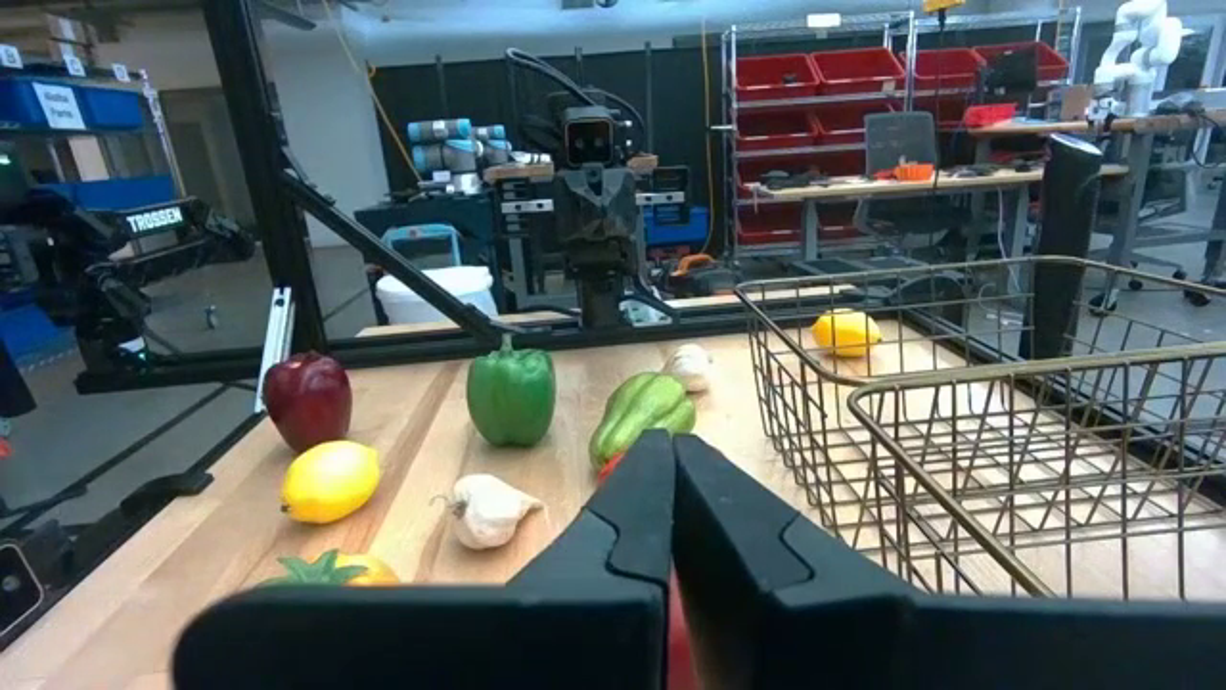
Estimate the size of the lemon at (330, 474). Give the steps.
True span ≈ 5.4 cm
Opposite edges: (330, 443), (330, 522)
Apparent span = 522 - 443 = 79 px
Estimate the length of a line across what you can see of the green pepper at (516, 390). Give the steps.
True span ≈ 6.9 cm
Opposite edges: (468, 390), (554, 390)
Apparent span = 554 - 468 = 86 px
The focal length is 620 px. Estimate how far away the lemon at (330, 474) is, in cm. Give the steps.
Depth = focal length * true span / apparent span = 620 * 5.4 / 79 = 42.4 cm
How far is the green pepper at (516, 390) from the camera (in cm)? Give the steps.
Depth = focal length * true span / apparent span = 620 * 6.9 / 86 = 49.7 cm
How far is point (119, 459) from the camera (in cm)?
247.5
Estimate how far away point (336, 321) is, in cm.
408.8
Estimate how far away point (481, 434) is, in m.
0.555
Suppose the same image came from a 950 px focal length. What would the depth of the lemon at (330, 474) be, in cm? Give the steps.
Depth = focal length * true span / apparent span = 950 * 5.4 / 79 = 64.9 cm
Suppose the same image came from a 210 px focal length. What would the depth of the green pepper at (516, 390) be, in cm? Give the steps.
Depth = focal length * true span / apparent span = 210 * 6.9 / 86 = 16.8 cm
